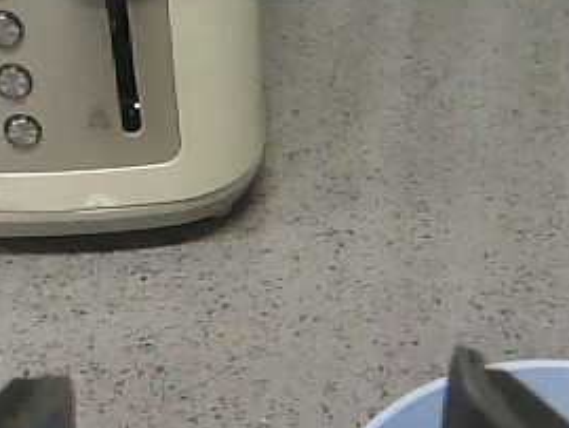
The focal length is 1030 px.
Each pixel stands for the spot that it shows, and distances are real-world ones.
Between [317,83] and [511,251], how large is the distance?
0.16 m

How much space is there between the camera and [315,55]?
56.2 cm

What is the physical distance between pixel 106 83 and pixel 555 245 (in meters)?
0.19

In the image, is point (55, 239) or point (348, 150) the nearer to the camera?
point (55, 239)

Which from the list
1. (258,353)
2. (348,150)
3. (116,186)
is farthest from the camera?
(348,150)

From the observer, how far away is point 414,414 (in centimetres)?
27.6

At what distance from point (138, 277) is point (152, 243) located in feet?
0.07

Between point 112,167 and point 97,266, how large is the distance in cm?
4.6

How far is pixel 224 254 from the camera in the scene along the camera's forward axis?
42.0 centimetres

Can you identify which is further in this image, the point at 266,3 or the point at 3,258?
the point at 266,3

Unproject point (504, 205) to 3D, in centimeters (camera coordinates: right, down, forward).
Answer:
(9.3, -0.4, 44.3)

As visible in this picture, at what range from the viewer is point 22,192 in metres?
0.40

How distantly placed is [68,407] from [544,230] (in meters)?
0.34

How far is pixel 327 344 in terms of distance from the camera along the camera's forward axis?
37.5 centimetres

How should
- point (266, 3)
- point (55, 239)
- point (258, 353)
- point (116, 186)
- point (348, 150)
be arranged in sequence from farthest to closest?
point (266, 3) → point (348, 150) → point (55, 239) → point (116, 186) → point (258, 353)

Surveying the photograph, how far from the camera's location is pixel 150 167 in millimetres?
395

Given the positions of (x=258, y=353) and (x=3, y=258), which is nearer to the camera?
(x=258, y=353)

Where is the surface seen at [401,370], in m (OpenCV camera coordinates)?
(0.041, 0.055, 0.365)

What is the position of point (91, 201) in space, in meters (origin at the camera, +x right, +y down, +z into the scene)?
(-0.075, -0.005, 0.399)

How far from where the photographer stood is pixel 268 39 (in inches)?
22.85

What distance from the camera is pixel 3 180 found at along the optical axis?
1.286 feet

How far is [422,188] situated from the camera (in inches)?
17.90

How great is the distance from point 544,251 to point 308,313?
0.331 feet
